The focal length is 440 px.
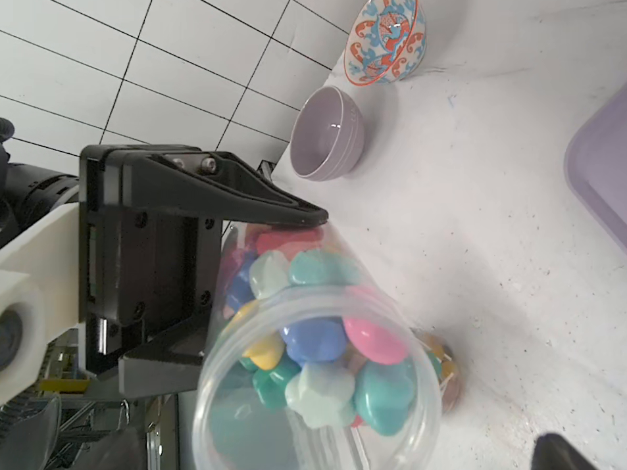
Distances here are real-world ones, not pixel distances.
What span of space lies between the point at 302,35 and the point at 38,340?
61.2 cm

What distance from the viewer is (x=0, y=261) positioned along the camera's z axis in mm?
153

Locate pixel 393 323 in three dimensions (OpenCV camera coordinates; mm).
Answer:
(21, 21, 117)

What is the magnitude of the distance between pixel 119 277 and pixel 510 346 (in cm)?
30.1

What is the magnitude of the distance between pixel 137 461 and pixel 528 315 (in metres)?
0.327

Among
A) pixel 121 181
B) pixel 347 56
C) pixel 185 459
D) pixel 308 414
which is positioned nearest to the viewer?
pixel 308 414

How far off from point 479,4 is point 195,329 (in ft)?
1.404

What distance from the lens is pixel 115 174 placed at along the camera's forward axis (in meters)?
0.187

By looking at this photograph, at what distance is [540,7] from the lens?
0.389m

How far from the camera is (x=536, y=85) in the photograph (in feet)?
1.246

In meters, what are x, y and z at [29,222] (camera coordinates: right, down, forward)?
(-0.143, -0.007, 0.230)

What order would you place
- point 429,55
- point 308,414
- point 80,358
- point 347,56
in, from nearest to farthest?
point 308,414 → point 80,358 → point 429,55 → point 347,56

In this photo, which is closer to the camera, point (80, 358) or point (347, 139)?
point (80, 358)

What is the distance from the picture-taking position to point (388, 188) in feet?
1.695

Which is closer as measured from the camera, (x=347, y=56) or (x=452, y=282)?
(x=452, y=282)

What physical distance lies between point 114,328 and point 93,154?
0.075 metres

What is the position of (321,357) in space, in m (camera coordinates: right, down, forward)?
(0.003, 0.034, 0.136)

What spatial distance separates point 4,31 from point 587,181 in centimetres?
66.6

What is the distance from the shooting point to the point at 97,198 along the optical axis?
0.649 ft

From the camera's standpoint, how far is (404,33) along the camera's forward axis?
50.6cm

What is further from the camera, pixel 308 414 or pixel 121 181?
pixel 121 181

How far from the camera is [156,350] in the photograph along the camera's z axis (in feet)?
0.684

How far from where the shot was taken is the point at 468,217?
0.414 meters
